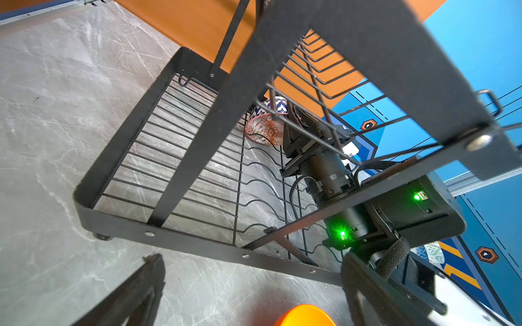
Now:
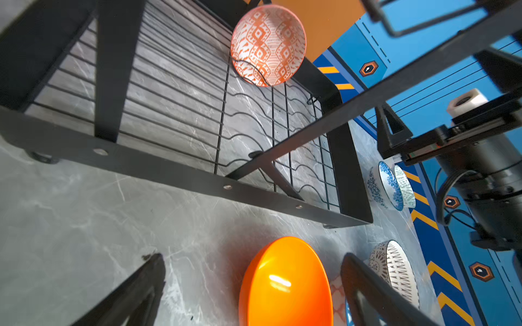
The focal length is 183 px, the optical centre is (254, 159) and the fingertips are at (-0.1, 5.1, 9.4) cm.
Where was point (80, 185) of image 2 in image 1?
[125, 258]
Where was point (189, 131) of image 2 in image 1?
[211, 202]
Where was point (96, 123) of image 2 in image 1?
[147, 210]
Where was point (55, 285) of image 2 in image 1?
out of view
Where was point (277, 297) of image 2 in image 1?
out of view
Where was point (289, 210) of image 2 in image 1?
[304, 274]
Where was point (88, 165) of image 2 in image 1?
[134, 241]
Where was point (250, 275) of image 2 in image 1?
out of view
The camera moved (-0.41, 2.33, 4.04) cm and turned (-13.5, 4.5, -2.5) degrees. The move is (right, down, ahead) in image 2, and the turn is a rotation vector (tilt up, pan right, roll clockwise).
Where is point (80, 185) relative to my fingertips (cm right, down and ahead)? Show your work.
Match in image 1: (125, 258)
Lens distortion: small
With the camera's turn undone = (125, 258) rotated by (13.5, -4.5, 2.5) degrees = (112, 206)
Shift in x = 112 − 80 = 32 px
Pixels from centre = 112 − 254 = -142 px
Depth = (focal length × move right − pixels from centre × move ahead) / shift = (183 × (-0.41) − (-142) × 4.04) / 32 = (-75.03 − (-573.68)) / 32 = 498.65 / 32 = 15.6 cm
Right of the camera = (x − centre x) × depth / focal length = (80 − 254) × 15.6 / 183 = -14.8 cm
Down from the camera = (y − centre y) × depth / focal length = (185 − 159) × 15.6 / 183 = 2.2 cm
Offset = (right, down, depth) − fingertips = (-14.8, 2.2, 15.6) − (-0.1, 5.1, 9.4) = (-14.7, -2.9, 6.2) cm
Would the fingertips close on that exact spot? no
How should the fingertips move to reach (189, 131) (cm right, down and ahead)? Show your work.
Match in image 1: (211, 202)
Lens distortion: small, but non-square pixels can throw off triangulation
Estimated depth ≈ 22.7 cm
Right of the camera ≈ -8.1 cm
Down from the camera ≈ -3.3 cm
Offset = (right, down, depth) − fingertips = (-8.1, -3.3, 22.7) − (-0.1, 5.1, 9.4) = (-8.0, -8.4, 13.3) cm
Would the fingertips close on that exact spot? no
